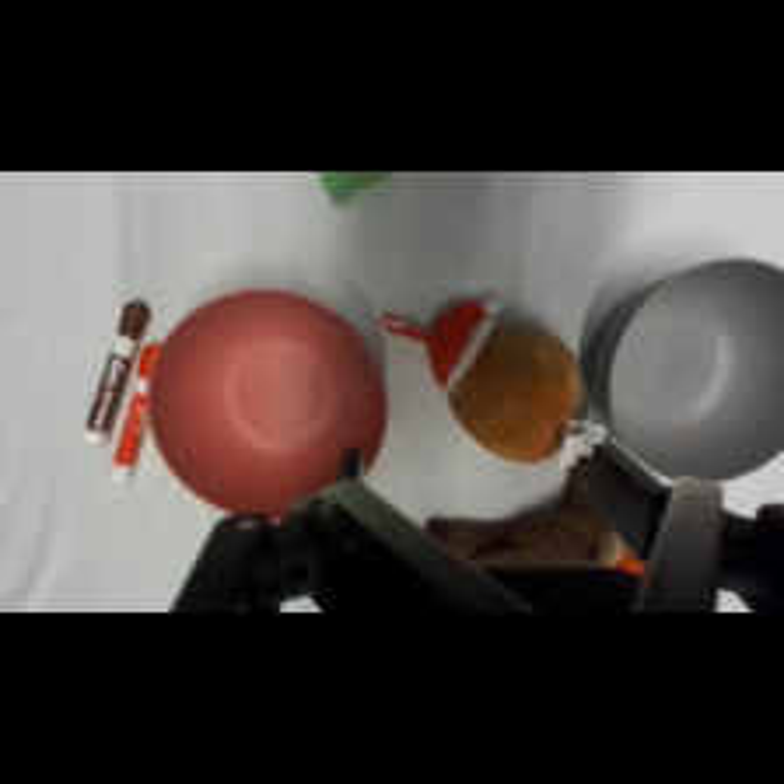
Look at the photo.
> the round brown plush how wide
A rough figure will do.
0.08 meters
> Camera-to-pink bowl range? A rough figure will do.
0.37 meters
